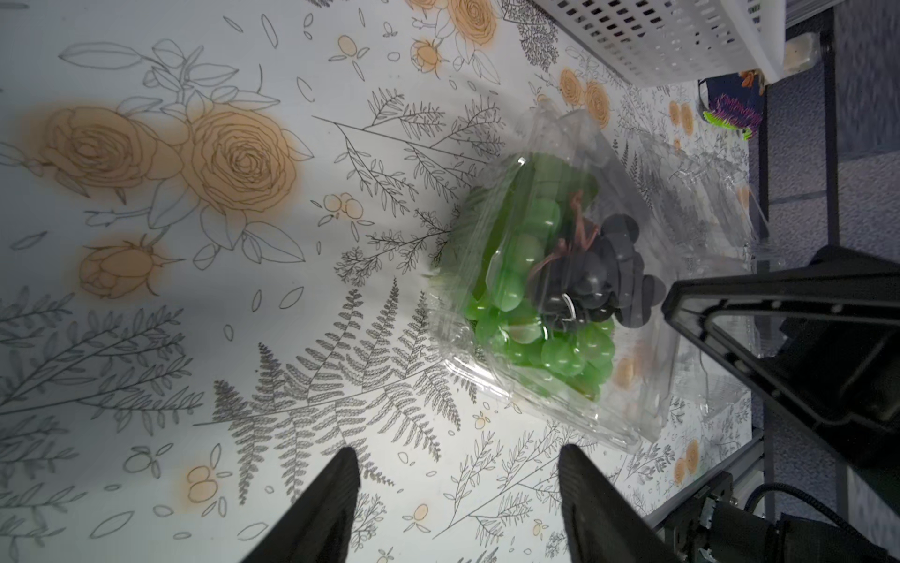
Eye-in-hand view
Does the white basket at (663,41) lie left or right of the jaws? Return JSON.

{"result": "right"}

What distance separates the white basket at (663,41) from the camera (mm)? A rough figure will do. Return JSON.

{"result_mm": 245}

